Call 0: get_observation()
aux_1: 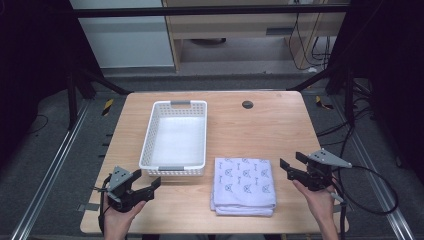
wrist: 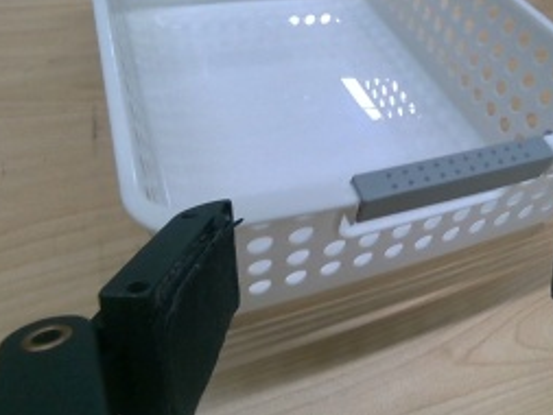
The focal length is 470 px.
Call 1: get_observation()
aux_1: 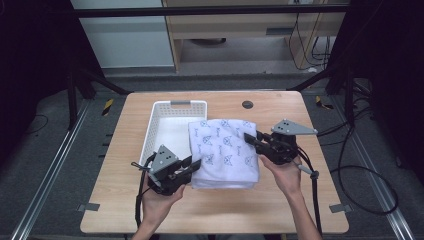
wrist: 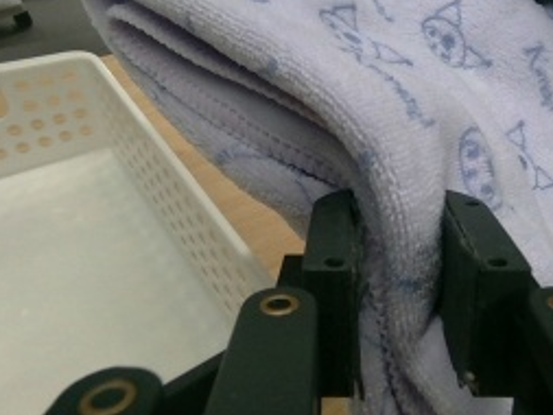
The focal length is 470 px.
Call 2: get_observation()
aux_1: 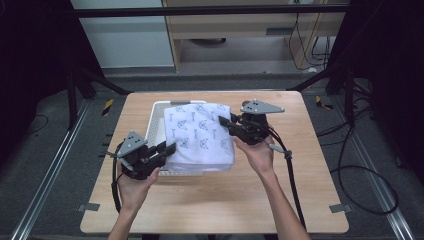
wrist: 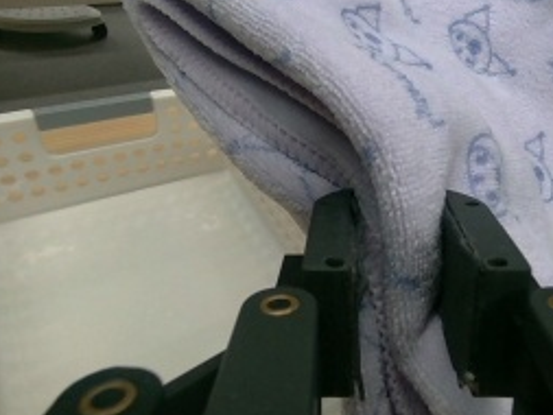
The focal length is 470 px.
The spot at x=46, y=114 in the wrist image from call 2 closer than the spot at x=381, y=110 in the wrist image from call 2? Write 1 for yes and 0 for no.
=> 0
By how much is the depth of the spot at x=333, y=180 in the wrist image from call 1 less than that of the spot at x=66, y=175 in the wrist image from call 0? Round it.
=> 15cm.
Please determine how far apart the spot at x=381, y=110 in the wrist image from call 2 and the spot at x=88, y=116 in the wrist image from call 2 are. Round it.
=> 32cm.
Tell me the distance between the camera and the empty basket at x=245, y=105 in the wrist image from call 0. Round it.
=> 30cm.
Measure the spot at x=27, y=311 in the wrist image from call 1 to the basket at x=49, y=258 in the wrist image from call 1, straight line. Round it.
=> 4cm.
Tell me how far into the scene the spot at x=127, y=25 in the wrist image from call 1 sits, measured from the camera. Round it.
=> 11cm.
